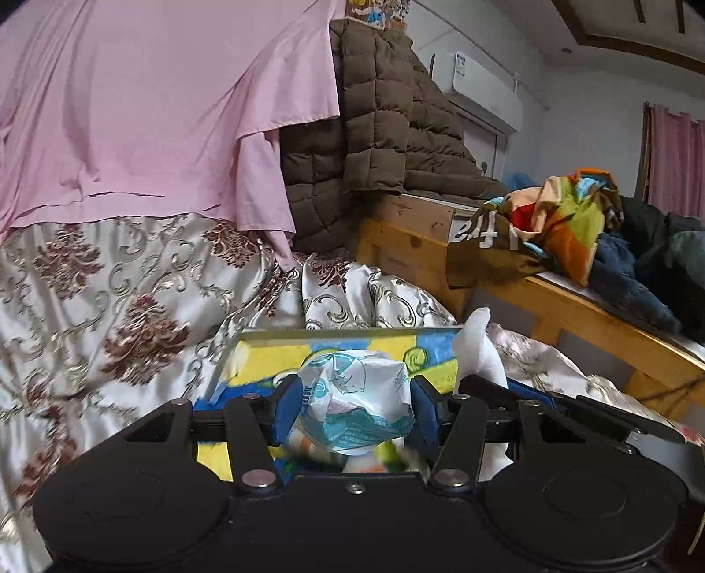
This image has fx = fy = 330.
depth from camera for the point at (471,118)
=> From where the picture was taken, the point at (471,118) is about 61.6 inches away.
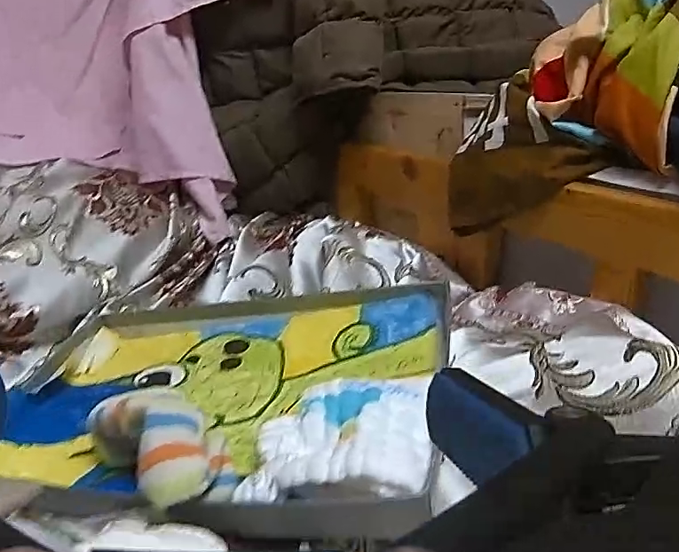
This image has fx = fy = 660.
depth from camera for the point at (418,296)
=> From where the picture was taken, the point at (418,296) is about 22.1 inches away.
